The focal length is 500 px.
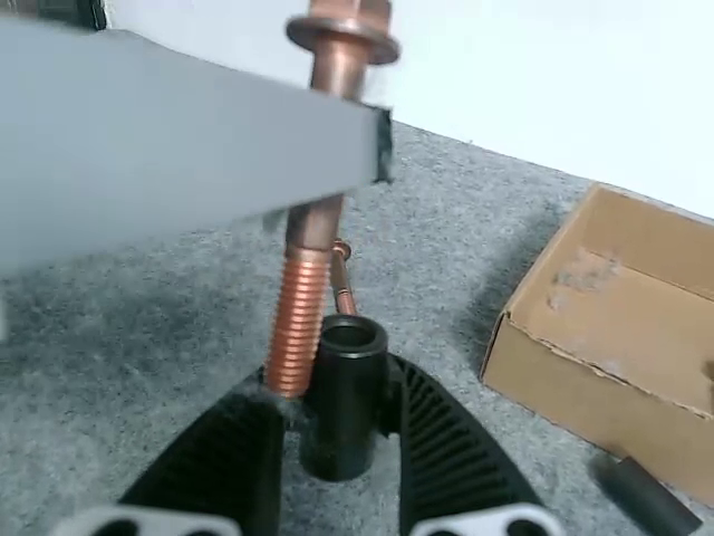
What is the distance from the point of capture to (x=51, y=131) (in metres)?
0.044

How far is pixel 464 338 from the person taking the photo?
285 millimetres

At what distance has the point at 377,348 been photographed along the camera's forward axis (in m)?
0.111

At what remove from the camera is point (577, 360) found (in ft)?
0.707

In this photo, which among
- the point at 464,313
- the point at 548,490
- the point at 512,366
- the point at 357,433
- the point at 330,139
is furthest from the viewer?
the point at 464,313

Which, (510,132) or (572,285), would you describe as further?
(510,132)

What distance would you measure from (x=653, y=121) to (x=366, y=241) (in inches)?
9.87

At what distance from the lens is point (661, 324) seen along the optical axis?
0.304 m

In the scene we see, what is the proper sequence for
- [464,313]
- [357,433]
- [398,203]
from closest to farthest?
1. [357,433]
2. [464,313]
3. [398,203]

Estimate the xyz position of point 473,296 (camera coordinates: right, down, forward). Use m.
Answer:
(0.065, 0.018, 0.313)

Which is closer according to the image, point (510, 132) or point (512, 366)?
point (512, 366)

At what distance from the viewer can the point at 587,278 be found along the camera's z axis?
33.0 cm

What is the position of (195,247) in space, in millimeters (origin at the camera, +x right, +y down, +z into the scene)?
(-114, -14, 329)

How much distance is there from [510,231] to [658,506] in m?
0.210

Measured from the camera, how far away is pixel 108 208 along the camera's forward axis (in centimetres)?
5.0

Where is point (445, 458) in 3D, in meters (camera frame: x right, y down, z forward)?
(0.014, 0.034, 0.091)

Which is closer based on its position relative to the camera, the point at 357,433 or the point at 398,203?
the point at 357,433

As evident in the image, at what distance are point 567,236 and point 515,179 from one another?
156 mm

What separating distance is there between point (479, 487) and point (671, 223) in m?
0.292

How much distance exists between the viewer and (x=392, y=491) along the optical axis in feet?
0.696

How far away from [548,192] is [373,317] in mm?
216

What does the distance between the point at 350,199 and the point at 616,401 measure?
240 mm

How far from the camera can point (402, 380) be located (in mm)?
115
